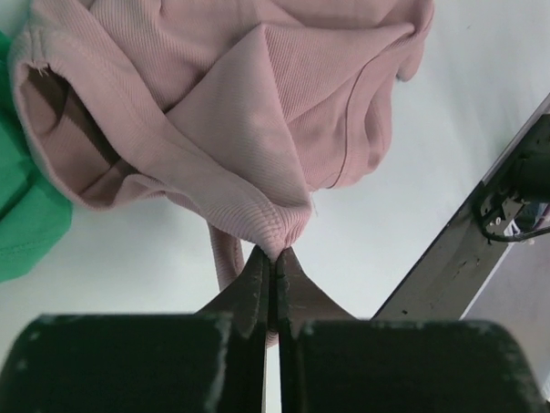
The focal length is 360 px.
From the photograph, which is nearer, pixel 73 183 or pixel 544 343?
pixel 73 183

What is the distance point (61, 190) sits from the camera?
0.588 ft

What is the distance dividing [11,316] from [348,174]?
23.2 cm

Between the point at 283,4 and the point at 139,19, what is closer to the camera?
the point at 139,19

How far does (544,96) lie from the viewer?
48.8 centimetres

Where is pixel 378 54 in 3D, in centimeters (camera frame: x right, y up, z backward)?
(7.2, 10.6, -24.7)

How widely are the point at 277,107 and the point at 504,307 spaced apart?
494 mm

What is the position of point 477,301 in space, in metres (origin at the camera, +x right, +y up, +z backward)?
(0.264, -0.123, -0.455)

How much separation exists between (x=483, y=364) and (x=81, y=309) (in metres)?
0.232

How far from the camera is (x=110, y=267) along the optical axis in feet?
0.719

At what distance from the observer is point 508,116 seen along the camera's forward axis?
0.443 m

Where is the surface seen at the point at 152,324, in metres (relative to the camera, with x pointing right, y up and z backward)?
(-0.012, -0.011, -0.034)

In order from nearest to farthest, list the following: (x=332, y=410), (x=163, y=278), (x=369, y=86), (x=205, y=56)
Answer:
(x=332, y=410)
(x=205, y=56)
(x=163, y=278)
(x=369, y=86)

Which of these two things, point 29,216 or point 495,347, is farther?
point 29,216

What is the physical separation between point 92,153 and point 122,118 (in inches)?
1.16

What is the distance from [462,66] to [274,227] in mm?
357

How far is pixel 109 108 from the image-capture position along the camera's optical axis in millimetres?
178

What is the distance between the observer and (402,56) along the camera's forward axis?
0.873 feet

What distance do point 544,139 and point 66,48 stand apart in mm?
562

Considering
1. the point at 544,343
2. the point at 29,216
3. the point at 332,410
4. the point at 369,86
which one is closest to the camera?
the point at 332,410

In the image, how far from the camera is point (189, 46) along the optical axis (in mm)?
201

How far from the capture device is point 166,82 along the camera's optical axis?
0.670 ft

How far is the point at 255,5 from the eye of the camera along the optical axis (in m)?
0.208
